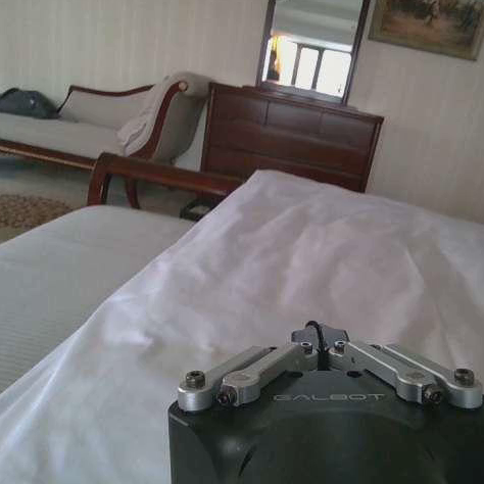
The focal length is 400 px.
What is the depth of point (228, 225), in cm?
78.2
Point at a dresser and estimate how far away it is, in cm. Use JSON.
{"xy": [259, 129], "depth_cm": 269.2}
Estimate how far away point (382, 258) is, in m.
0.717
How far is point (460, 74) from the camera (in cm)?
294.2
